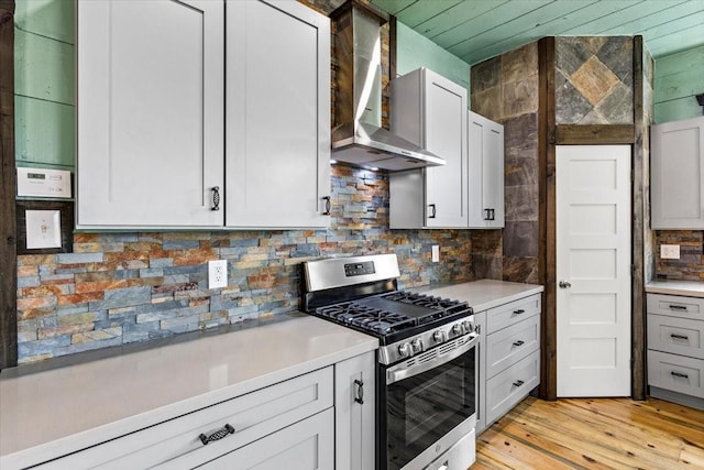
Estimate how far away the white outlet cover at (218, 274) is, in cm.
170.5
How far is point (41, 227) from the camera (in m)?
1.27
